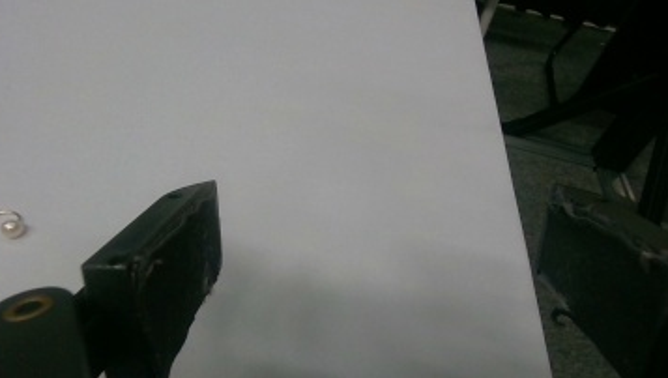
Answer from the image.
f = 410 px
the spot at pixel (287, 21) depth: 25.9 centimetres.
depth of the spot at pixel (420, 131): 19.7 centimetres.
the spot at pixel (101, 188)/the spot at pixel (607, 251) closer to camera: The spot at pixel (607, 251).
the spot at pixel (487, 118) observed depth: 21.2 centimetres.
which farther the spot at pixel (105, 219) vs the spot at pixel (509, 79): The spot at pixel (509, 79).
